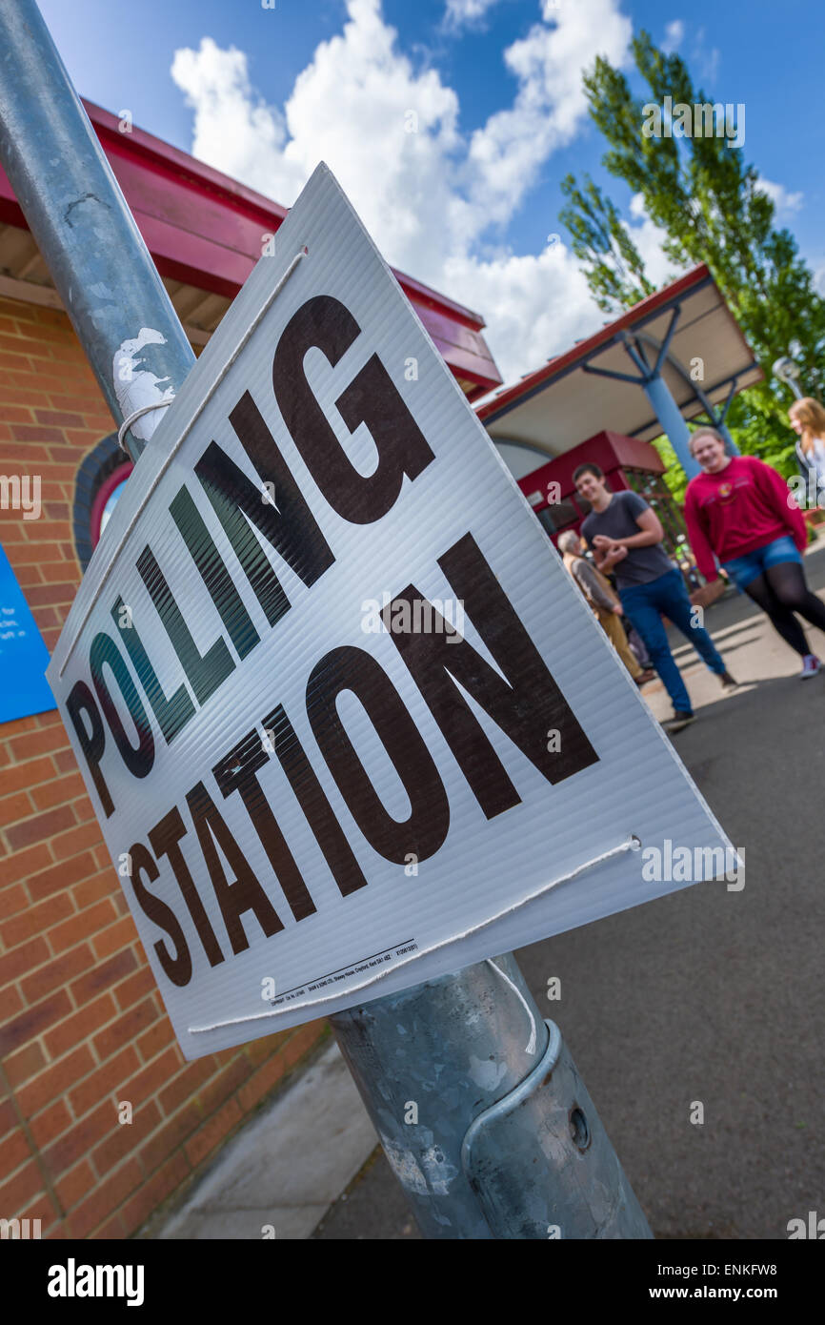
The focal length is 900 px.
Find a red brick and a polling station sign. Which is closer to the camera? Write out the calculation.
Red brick: at (155, 1192), depth ≈ 132.2 cm
Polling station sign: at (347, 669), depth ≈ 56.0 cm
Comparison: 56.0 < 132.2
Closer: polling station sign
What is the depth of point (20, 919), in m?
1.276
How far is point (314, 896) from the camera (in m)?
0.596
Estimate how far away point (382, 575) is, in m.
0.540
